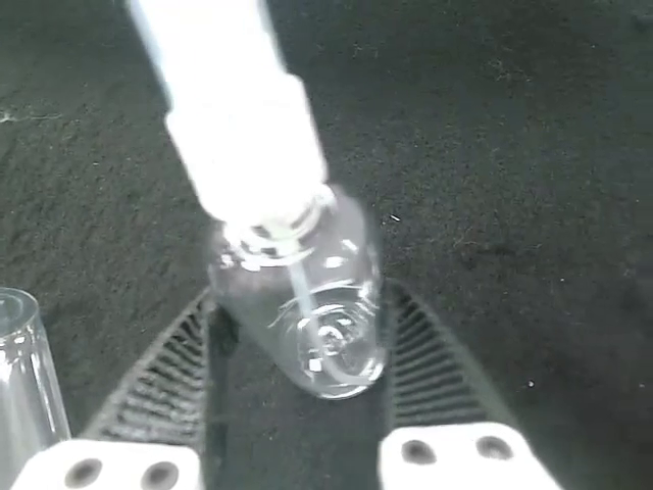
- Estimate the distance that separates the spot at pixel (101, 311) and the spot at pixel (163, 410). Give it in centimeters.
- roughly 14.1 cm
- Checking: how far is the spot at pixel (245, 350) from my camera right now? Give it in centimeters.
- 19.0 cm from the camera.
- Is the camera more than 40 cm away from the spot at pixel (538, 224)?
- no
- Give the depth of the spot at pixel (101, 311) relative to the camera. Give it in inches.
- I'd say 8.3 in.
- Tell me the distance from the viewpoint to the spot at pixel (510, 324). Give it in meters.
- Maybe 0.176 m.
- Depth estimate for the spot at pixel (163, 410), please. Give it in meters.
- 0.088 m, roughly.
